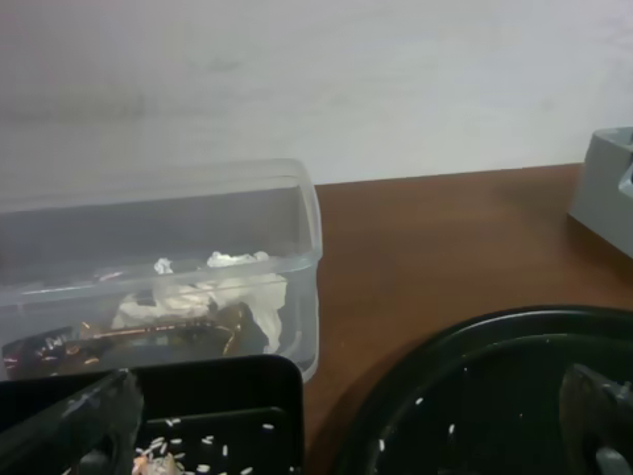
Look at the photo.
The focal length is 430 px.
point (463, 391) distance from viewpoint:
29.1 cm.
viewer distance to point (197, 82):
55.4 cm.
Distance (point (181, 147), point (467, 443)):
49.8 cm.
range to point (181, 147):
59.1 cm.
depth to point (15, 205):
43.1 cm.
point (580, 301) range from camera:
36.7 cm.
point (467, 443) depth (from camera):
25.7 cm.
